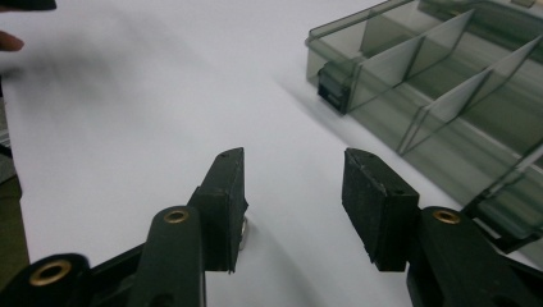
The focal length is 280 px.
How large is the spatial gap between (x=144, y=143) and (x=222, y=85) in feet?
0.252

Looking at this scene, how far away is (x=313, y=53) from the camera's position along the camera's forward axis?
198 mm

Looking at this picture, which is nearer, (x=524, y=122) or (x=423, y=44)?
(x=524, y=122)

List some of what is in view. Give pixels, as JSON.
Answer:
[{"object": "shiny nut", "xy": [243, 232]}]

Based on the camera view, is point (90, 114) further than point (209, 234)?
Yes

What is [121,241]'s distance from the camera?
0.146m

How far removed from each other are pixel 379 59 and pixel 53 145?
22.5 cm

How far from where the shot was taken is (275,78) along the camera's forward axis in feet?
0.752

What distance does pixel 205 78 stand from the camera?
230 mm

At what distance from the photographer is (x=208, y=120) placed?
0.656ft

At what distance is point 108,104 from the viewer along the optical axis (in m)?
0.212

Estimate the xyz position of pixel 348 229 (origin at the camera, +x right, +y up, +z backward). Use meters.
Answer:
(0.042, -0.041, -0.149)

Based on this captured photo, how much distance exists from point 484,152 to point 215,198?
0.127 metres

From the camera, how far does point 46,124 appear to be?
0.199 meters

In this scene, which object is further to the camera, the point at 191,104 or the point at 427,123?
the point at 191,104

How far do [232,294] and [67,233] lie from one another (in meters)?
0.096

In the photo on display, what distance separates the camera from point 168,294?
0.045 m

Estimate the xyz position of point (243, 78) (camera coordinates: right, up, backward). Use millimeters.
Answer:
(-22, 61, -230)
